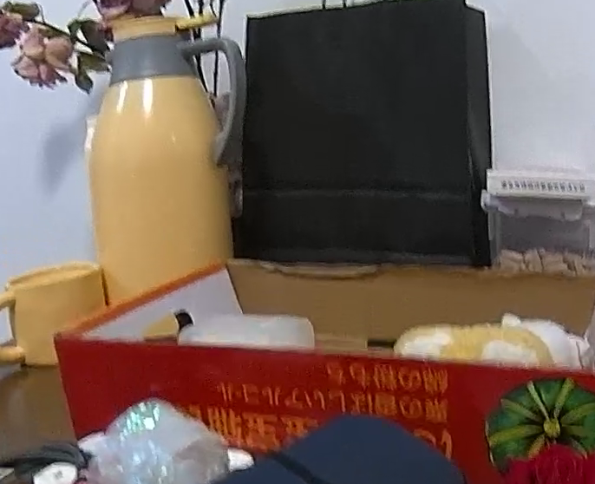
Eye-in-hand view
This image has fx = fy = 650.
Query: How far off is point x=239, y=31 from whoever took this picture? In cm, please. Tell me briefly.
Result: Along the camera's viewing axis, point x=239, y=31 is 80.4 centimetres out.
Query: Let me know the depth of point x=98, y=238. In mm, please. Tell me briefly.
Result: Point x=98, y=238 appears at a camera distance of 614 millimetres.
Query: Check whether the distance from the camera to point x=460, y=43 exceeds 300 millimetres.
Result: yep
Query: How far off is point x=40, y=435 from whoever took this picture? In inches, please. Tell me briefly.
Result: The depth of point x=40, y=435 is 15.6 inches.
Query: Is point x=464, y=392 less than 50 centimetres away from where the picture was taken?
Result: yep
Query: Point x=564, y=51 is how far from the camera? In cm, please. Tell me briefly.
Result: In camera coordinates, point x=564, y=51 has a depth of 64.0 centimetres.
